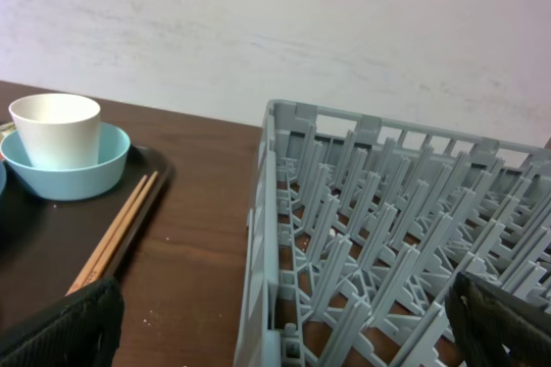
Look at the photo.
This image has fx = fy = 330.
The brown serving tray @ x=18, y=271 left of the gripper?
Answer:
Yep
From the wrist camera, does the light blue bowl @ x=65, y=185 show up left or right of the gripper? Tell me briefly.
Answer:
From what I can see, left.
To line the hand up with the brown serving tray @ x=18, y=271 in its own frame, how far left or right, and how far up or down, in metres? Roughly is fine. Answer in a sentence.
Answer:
Go 0.21 m left and 0.10 m down.
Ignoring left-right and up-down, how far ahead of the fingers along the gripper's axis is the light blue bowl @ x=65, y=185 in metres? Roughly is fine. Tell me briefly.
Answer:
About 0.22 m, forward only.
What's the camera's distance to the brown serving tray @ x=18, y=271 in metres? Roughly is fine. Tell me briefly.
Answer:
Maybe 0.26 m.
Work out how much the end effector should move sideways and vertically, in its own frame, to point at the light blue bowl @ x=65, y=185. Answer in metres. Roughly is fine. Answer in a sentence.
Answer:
Move 0.21 m left and 0.07 m down.
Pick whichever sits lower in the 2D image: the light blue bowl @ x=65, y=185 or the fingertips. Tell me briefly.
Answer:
The fingertips are lower in the 2D image.
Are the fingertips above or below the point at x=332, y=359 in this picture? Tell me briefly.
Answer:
In the picture, the fingertips are above the point at x=332, y=359.
